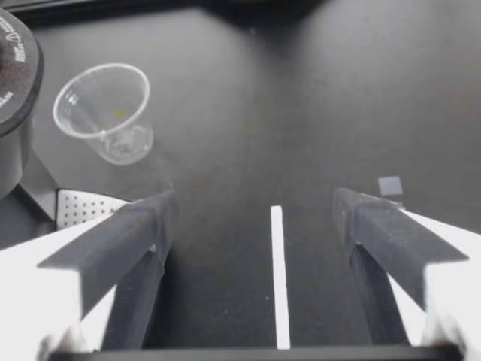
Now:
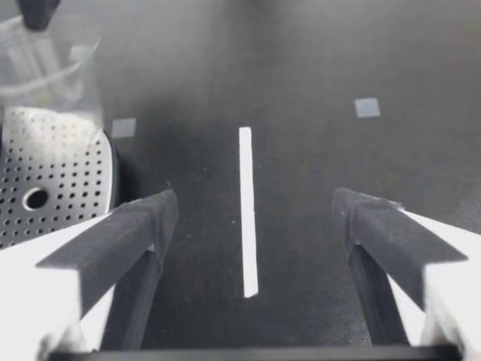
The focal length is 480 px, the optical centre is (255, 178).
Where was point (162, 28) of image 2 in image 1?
[198, 112]
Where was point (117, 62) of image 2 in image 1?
[158, 145]
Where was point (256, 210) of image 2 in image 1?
[288, 286]
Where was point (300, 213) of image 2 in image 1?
[329, 290]
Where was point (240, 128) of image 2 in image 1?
[272, 207]
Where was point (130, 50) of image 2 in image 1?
[169, 133]
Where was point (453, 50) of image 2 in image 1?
[470, 128]
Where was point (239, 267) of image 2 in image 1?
[273, 343]
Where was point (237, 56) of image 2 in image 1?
[268, 138]
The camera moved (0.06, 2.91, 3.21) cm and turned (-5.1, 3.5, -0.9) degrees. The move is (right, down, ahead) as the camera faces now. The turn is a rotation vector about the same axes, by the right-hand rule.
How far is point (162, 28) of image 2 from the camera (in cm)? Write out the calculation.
Match in image 1: (198, 112)
Lens distortion: small
With the camera's turn undone = (198, 112) rotated by (5.1, -3.5, 0.9) degrees = (168, 66)
Parallax in y = 66 − 28 = 38 px
Pixels from centre = 66 − 178 = -112 px
Depth = (focal length × move down − pixels from centre × move ahead) / parallax = (480 × 2.91 − (-112) × 3.21) / 38 = (1396.8 − (-359.52)) / 38 = 1756.32 / 38 = 46.2 cm
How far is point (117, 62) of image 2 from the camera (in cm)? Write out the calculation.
Match in image 1: (158, 145)
Lens distortion: small
With the camera's turn undone = (158, 145) rotated by (5.1, -3.5, 0.9) degrees = (127, 99)
Parallax in y = 99 − 62 = 37 px
Pixels from centre = 99 − 178 = -79 px
Depth = (focal length × move down − pixels from centre × move ahead) / parallax = (480 × 2.91 − (-79) × 3.21) / 37 = (1396.8 − (-253.59)) / 37 = 1650.39 / 37 = 44.6 cm
